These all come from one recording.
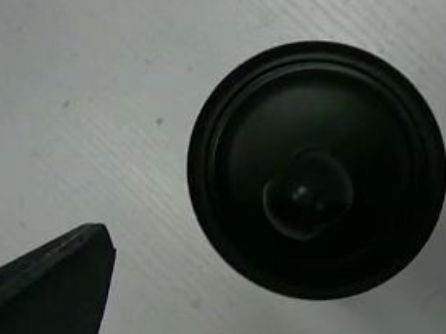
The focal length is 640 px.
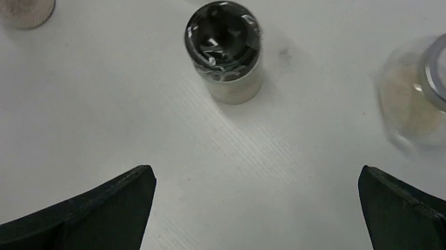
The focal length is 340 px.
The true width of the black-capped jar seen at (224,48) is 2.3 inches.
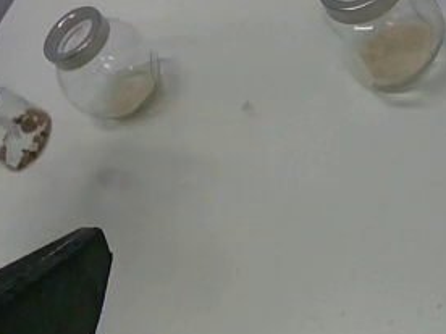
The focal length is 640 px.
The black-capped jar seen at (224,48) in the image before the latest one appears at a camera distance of 10.6 inches.
